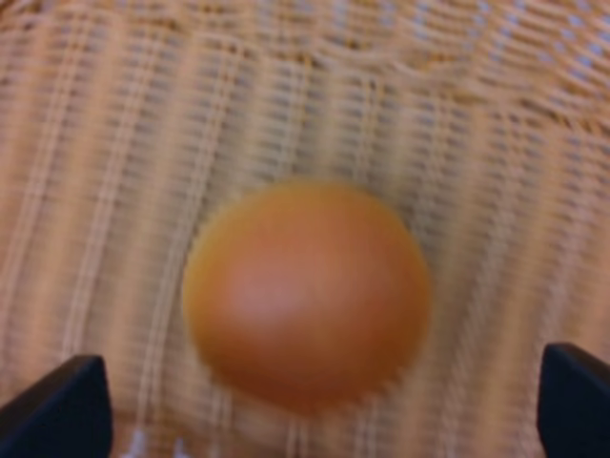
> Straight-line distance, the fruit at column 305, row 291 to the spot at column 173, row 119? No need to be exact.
9cm
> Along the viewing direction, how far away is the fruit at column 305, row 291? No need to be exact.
15cm
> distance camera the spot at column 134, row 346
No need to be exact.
19cm
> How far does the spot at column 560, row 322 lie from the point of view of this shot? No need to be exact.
19cm
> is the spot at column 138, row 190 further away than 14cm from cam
yep
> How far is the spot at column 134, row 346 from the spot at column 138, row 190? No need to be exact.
5cm
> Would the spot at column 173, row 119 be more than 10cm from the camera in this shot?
yep
